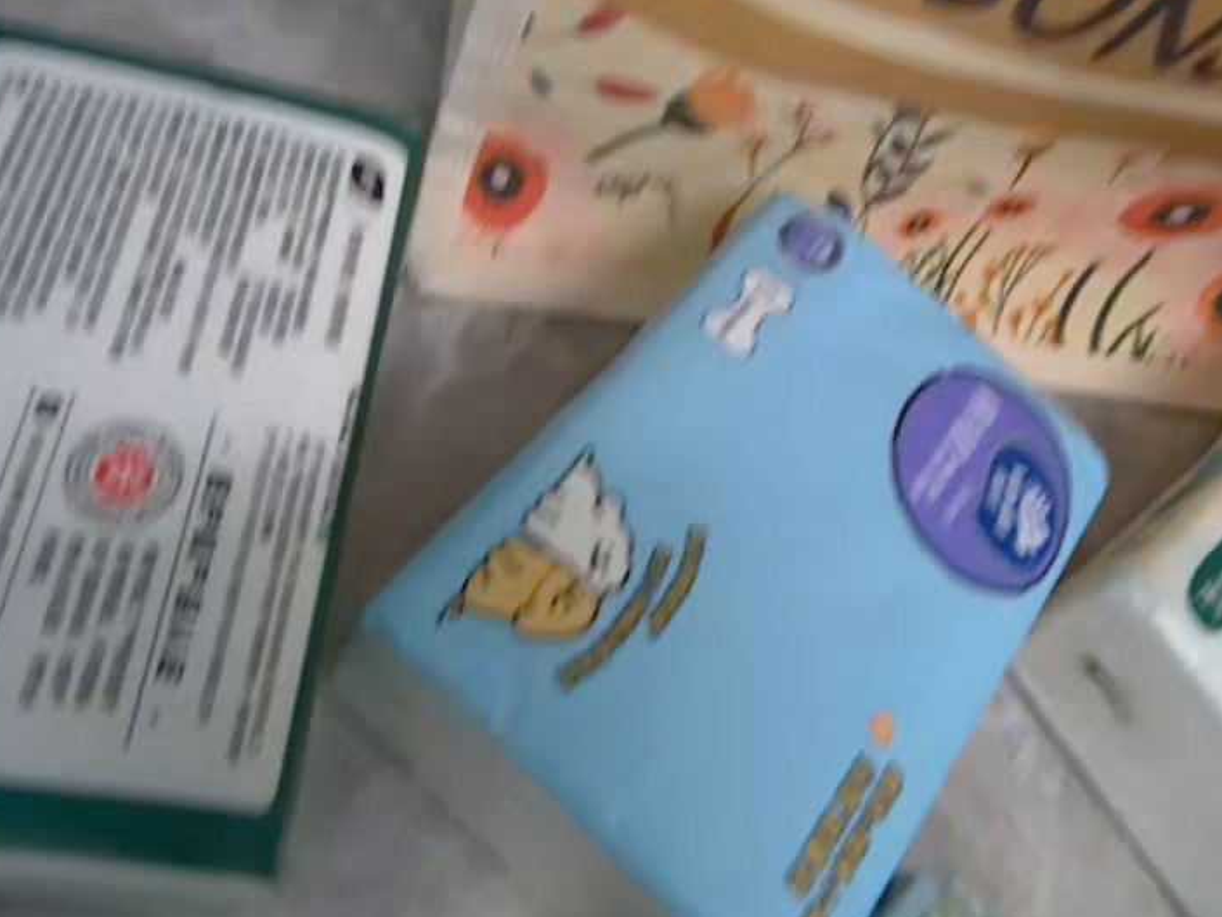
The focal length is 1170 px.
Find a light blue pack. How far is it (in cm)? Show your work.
Position in the image: (685, 659)
Endpoints: (555, 420), (938, 790)
Size in pixels = √((938 - 555)² + (790 - 420)²) = 533 px
True size ≈ 9.6 cm
Depth = focal length · true size / size in pixels = 1170 · 9.6 / 533 = 21.1 cm
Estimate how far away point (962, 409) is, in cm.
25.6
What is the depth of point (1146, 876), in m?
0.28
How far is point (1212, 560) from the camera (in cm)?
26.3
